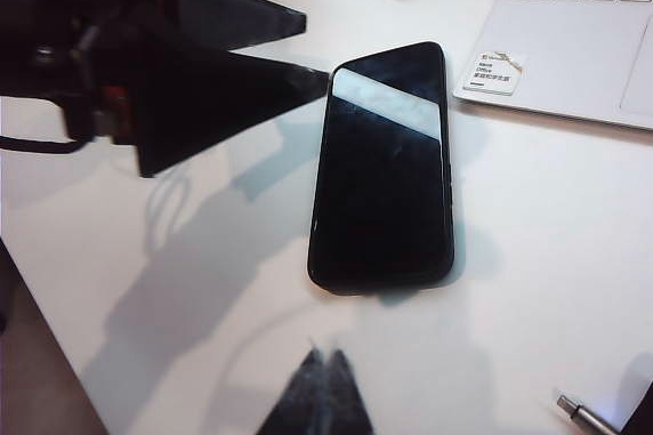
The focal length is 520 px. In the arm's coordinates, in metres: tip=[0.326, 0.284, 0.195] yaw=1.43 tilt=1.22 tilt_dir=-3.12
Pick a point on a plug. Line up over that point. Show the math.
Plug: at (582, 416)
Where the gripper would land: below the image
Gap right in the image ≈ 0.033 m
Gap up in the image ≈ 0.016 m
Image right, in the arm's axes = (cos(yaw), sin(yaw)) = (cos(1.43), sin(1.43)) = (0.140, 0.990)
Image up, in the arm's axes = (-sin(yaw), cos(yaw)) = (-0.990, 0.140)
Move = gap right × image right + gap up × image up = 0.033 × (0.140, 0.990) + 0.016 × (-0.990, 0.140) = (-0.011, 0.035) m
Target = tip + move = (0.326, 0.284) + (-0.011, 0.035) = (0.315, 0.319) m
Distance to move = √((-0.011)² + 0.035²) = 0.037 m
Lined up already (within 0.02 m)? 0.037 ≥ 0.02, so no
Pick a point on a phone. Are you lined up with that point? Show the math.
Phone: at (383, 167)
Where the gripper would land: below the image
Gap right in the image ≈ -0.048 m
Gap up in the image ≈ 0.148 m
Image right, in the arm's axes = (cos(yaw), sin(yaw)) = (cos(1.43), sin(1.43)) = (0.140, 0.990)
Image up, in the arm's axes = (-sin(yaw), cos(yaw)) = (-0.990, 0.140)
Move = gap right × image right + gap up × image up = -0.048 × (0.140, 0.990) + 0.148 × (-0.990, 0.140) = (-0.153, -0.027) m
Target = tip + move = (0.326, 0.284) + (-0.153, -0.027) = (0.173, 0.257) m
Distance to move = √((-0.153)² + (-0.027)²) = 0.155 m
Lined up (within 0.02 m)? 0.155 ≥ 0.02, so no
